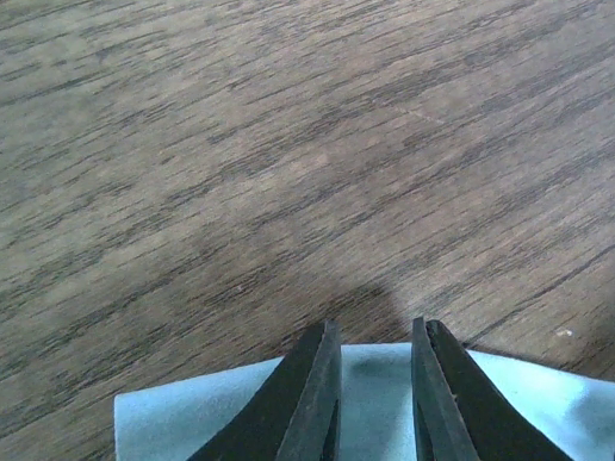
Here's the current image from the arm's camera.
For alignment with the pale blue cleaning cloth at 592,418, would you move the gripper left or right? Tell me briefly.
The pale blue cleaning cloth at 592,418 is positioned to the gripper's right.
